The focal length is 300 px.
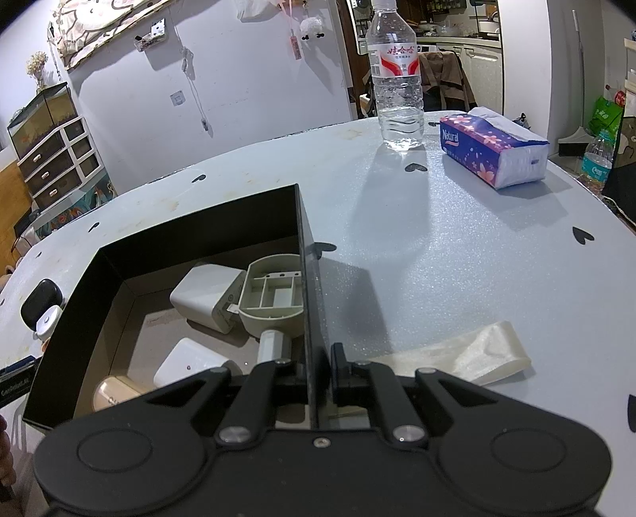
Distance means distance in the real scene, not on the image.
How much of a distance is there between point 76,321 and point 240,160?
0.378 metres

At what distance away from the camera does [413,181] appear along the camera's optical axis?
30.5 cm

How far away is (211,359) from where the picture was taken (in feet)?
0.513

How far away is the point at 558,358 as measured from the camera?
13.5 cm

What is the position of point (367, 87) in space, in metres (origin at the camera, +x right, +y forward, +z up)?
(0.169, 1.005, 0.755)

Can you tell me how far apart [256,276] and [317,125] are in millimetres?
1064

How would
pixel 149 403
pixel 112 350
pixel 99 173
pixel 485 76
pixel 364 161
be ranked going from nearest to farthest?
pixel 149 403
pixel 112 350
pixel 364 161
pixel 99 173
pixel 485 76

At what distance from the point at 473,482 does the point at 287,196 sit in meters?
0.197

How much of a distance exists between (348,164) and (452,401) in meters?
0.349

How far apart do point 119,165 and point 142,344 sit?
125.2cm

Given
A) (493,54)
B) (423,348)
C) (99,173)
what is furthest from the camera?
(493,54)

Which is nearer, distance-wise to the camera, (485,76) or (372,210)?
(372,210)

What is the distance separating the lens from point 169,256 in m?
0.227

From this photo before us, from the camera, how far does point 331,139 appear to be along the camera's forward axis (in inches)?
17.53

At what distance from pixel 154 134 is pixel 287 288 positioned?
3.932 ft

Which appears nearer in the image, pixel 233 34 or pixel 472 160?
pixel 472 160

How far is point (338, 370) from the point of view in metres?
0.095

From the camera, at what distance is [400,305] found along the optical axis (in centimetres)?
19.4

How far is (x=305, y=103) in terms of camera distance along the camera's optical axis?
40.02 inches

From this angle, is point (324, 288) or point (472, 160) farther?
point (472, 160)

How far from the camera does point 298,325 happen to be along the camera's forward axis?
0.572 ft

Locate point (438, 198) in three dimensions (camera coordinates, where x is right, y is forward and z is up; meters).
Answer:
(0.113, 0.274, 0.078)

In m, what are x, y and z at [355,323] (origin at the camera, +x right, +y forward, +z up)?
(0.020, 0.190, -0.031)
